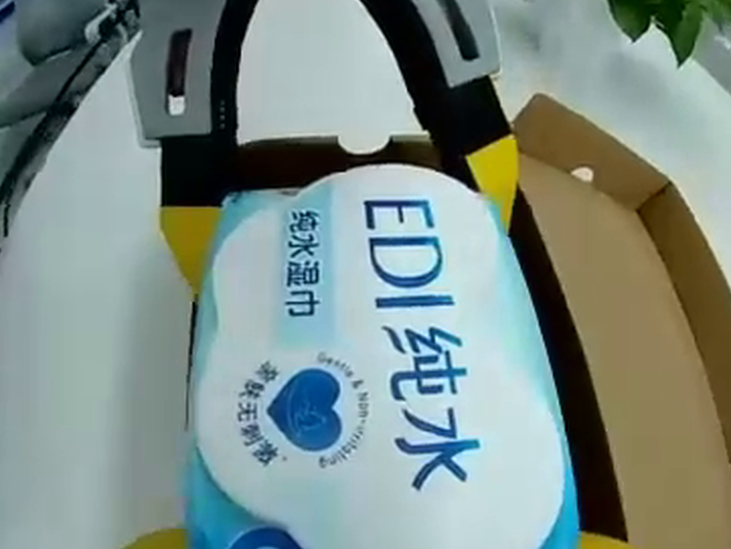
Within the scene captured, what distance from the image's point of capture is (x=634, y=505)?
0.123m

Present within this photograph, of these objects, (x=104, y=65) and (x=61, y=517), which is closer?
(x=61, y=517)

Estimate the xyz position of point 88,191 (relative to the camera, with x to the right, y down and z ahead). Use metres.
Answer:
(-0.248, -0.085, 0.323)

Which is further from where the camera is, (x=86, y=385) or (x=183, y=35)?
(x=86, y=385)

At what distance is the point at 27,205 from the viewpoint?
317 mm

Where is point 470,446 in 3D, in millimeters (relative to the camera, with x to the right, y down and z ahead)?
(20, 31, 73)

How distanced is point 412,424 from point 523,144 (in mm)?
203

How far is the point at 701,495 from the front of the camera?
0.147 m

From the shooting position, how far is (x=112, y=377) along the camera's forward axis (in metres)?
0.230

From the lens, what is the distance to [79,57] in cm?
133.6

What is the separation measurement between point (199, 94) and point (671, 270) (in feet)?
0.993

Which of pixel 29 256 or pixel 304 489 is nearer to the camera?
pixel 304 489

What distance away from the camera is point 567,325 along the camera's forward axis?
0.537 feet

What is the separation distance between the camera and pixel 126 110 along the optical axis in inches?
15.61

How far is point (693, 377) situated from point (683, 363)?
0.013 meters

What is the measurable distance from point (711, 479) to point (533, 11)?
807 mm

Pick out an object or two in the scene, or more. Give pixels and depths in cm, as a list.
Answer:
- white tabletop (75, 396): 22.0 cm
- open shoe box (663, 396): 16.9 cm

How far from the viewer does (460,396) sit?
0.079 metres
